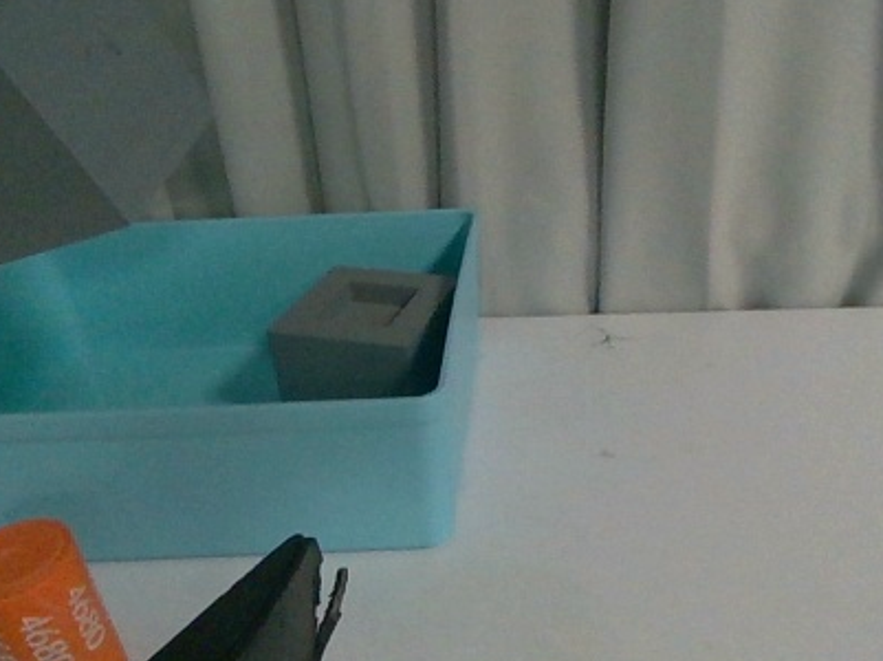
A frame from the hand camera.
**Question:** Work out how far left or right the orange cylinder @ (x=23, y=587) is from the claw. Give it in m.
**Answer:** Probably 0.227 m left.

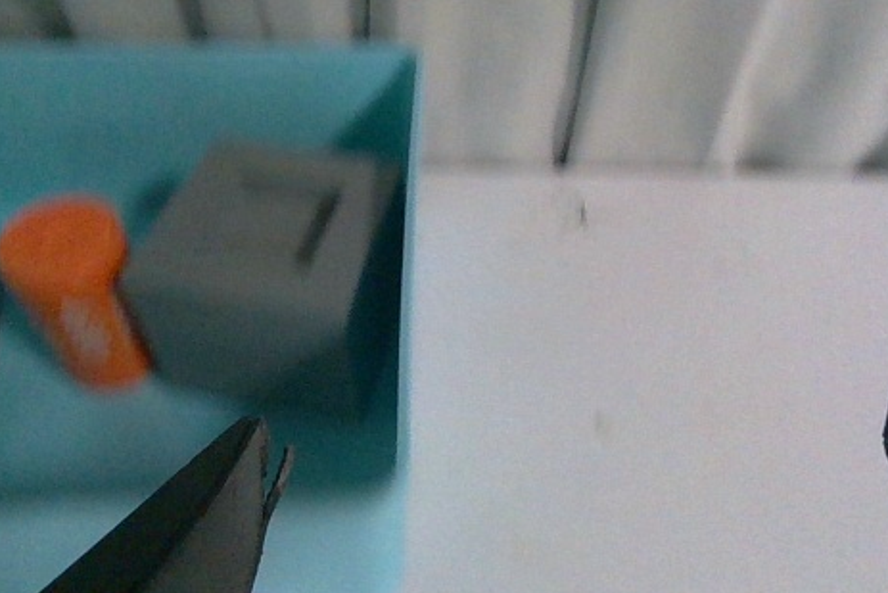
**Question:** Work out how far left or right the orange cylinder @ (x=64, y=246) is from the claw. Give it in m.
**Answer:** Probably 0.175 m left.

